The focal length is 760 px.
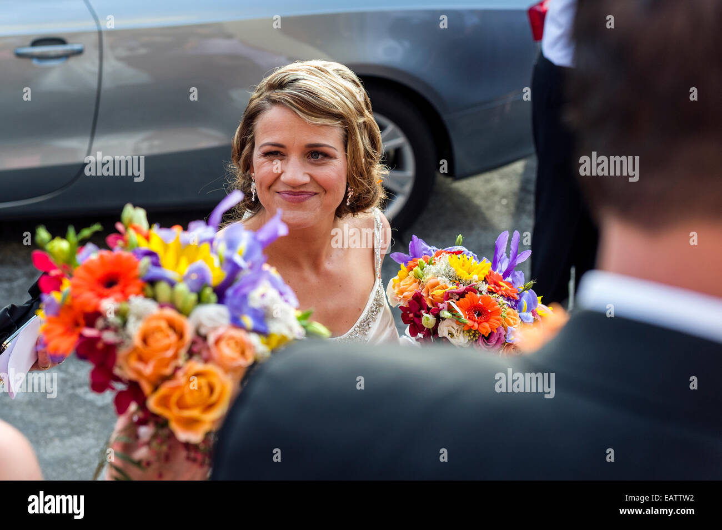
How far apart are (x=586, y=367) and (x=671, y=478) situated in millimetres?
136

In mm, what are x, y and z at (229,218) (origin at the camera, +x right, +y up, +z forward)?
(-507, 181, 2936)

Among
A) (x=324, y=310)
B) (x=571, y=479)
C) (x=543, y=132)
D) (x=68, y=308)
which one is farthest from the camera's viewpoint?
(x=543, y=132)

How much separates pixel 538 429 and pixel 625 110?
325mm

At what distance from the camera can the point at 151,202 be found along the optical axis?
385cm

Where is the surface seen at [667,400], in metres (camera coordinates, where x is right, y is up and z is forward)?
(0.29, -0.13, 0.73)

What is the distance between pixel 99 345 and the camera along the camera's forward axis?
3.69ft

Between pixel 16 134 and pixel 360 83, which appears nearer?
pixel 360 83

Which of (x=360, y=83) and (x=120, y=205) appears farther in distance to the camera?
(x=120, y=205)

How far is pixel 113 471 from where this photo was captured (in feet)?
3.97

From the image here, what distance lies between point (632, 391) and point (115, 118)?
3343 mm

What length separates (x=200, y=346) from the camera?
114cm

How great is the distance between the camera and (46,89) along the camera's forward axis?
355cm

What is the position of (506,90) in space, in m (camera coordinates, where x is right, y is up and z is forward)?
(0.77, 0.92, 4.02)

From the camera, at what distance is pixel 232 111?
3.71 metres

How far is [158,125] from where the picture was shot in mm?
3678

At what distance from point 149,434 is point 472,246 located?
10.8 feet

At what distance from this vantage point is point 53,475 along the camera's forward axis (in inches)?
110

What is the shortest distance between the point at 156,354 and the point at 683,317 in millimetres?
714

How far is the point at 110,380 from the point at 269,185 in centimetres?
131

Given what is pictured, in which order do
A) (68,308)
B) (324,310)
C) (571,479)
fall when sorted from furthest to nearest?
(324,310)
(68,308)
(571,479)

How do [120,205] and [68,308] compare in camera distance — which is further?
[120,205]

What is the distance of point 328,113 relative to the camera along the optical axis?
93.5 inches
